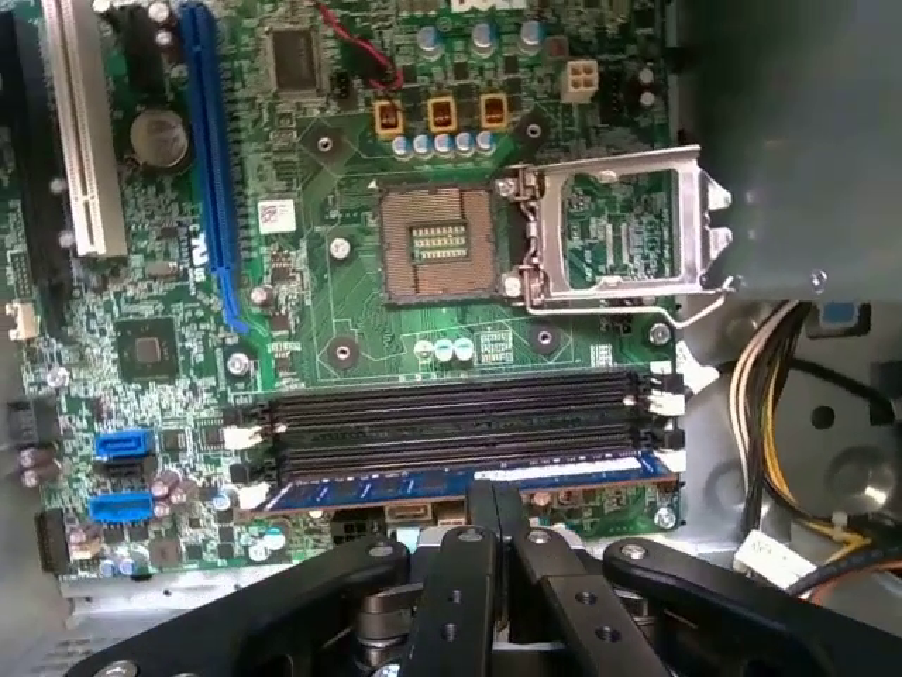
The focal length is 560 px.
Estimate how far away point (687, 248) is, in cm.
18.1
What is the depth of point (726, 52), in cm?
17.6
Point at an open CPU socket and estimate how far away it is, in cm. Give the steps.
Location: (439, 243)
Endpoints: (382, 248), (493, 241)
Span in the image = √((493 - 382)² + (248 - 241)²) = 111 px
True span ≈ 4.0 cm
Distance = focal length × true span / span in the image = 560 × 4.0 / 111 = 20.2 cm
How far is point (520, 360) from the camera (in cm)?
20.7
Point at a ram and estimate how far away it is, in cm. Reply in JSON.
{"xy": [367, 492], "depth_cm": 18.7}
